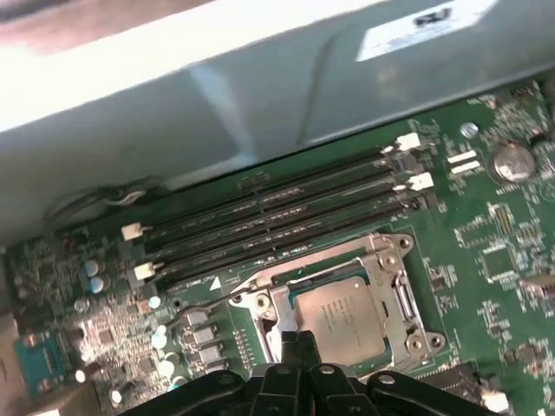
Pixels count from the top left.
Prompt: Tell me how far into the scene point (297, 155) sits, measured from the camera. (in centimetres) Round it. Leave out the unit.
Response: 18

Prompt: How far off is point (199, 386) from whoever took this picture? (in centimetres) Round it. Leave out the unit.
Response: 10

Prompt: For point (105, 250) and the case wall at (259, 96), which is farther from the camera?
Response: point (105, 250)

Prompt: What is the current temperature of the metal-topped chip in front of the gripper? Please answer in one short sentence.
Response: The temperature of the chip cannot be determined from the photo.

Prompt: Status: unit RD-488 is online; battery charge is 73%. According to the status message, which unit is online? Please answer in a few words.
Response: Unit RD-488

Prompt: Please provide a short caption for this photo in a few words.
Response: Robot gripper at a motherboard's processor socket

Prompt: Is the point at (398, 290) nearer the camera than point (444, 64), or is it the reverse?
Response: point (444, 64)

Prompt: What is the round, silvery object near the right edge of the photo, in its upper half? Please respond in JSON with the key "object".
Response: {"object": "coin cell battery"}

